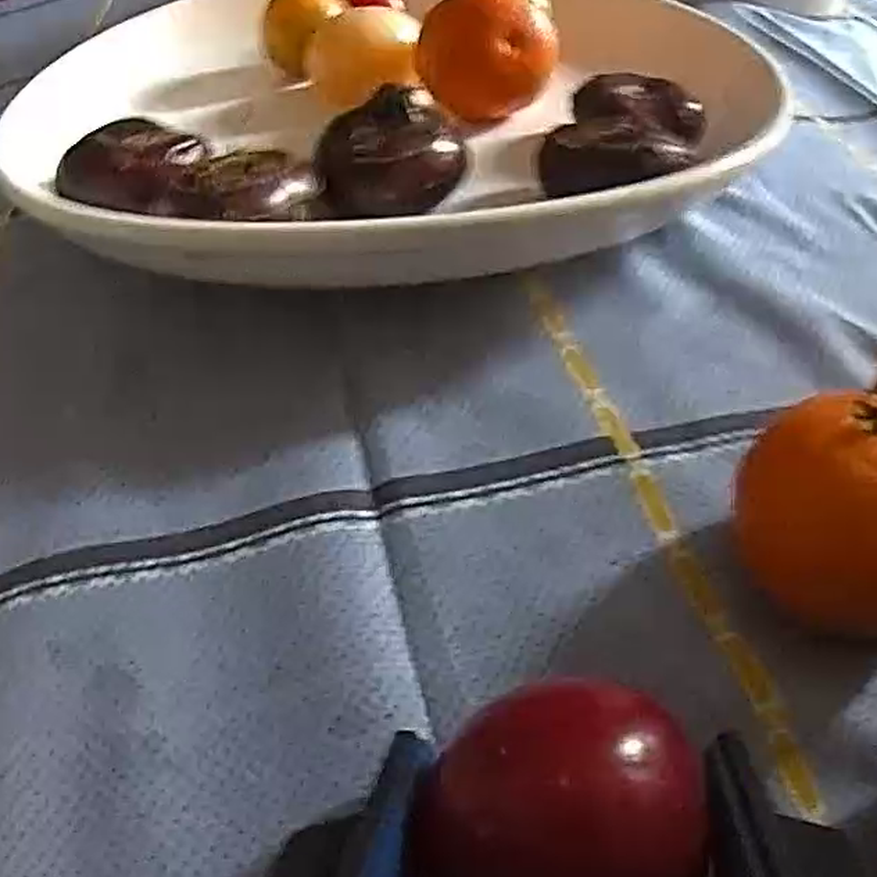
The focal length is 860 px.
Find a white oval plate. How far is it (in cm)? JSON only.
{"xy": [188, 63], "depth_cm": 27.8}
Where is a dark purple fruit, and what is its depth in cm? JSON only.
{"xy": [619, 93], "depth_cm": 23.3}
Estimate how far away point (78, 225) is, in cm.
16.1
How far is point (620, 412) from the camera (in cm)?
18.7
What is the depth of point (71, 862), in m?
0.11
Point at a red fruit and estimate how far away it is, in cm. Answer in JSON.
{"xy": [558, 820], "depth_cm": 9.6}
